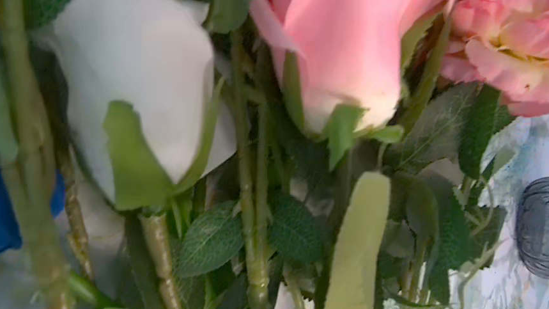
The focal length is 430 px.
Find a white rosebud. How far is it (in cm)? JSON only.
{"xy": [126, 38], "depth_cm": 10.3}
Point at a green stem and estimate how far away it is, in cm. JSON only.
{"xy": [151, 222], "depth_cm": 13.2}
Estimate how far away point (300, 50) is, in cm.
12.9
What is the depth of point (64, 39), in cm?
10.4
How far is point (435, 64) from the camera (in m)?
0.16
